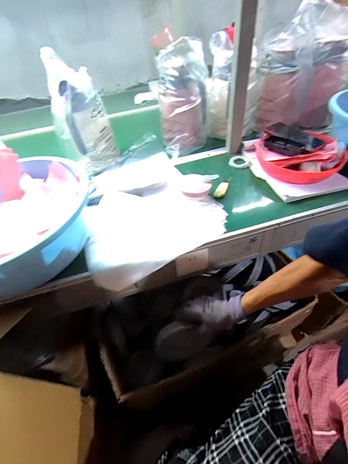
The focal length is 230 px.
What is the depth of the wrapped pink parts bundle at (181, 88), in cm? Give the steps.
Opposite edges: (181, 37), (186, 155)
Real span: about 36.6 cm
Apparent span = sqrt((186 - 181)^2 + (155 - 37)^2) = 118 px
Depth = focal length * real span / apparent span = 230 * 36.6 / 118 = 71.3 cm
